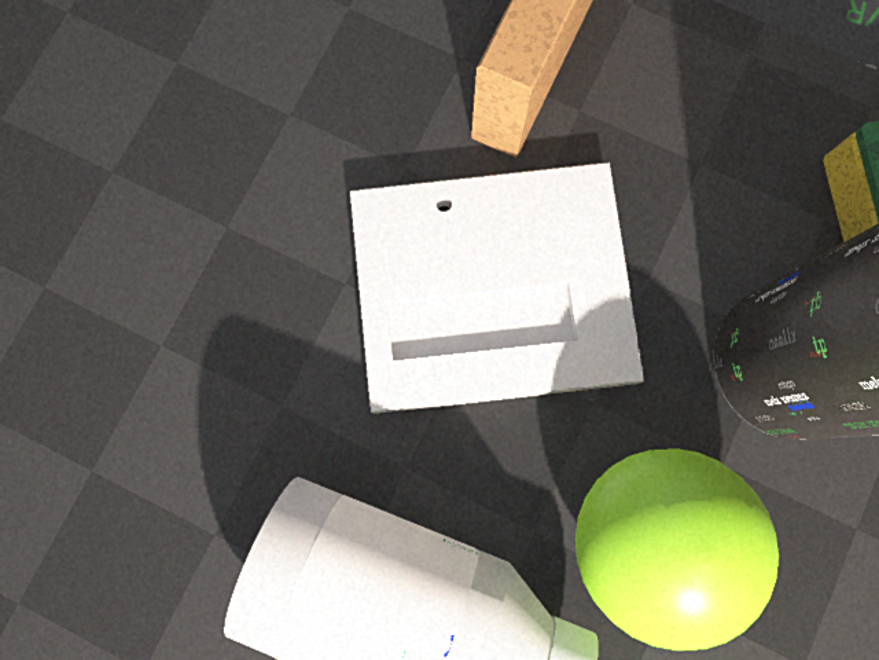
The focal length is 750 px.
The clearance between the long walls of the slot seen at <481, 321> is 20 mm.
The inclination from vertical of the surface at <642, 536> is 54 deg.
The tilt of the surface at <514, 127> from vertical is 0 deg.
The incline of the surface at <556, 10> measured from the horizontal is 0 deg.
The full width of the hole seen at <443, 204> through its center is 6 mm.
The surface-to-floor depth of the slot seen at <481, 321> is 5 mm.
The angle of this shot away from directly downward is 10 deg.
